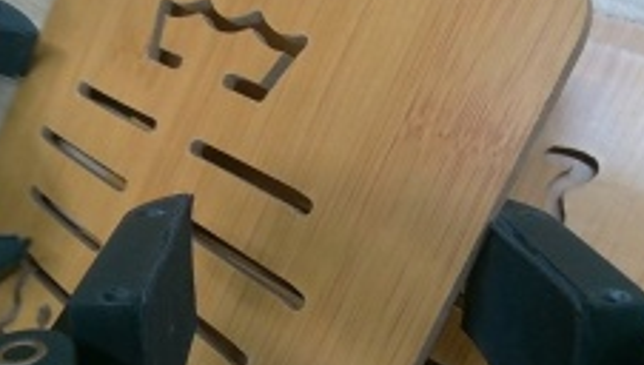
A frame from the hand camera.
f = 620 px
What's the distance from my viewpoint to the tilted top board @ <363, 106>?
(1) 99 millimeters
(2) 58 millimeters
1
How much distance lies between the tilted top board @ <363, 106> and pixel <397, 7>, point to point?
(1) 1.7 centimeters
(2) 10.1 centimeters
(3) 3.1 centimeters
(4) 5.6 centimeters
1
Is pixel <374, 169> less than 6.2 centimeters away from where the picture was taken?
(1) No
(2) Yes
1
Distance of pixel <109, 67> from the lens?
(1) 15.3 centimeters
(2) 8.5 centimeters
1
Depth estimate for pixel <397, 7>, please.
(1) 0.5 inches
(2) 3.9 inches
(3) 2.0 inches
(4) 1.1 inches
2
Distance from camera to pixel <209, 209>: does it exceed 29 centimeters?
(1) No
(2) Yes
1
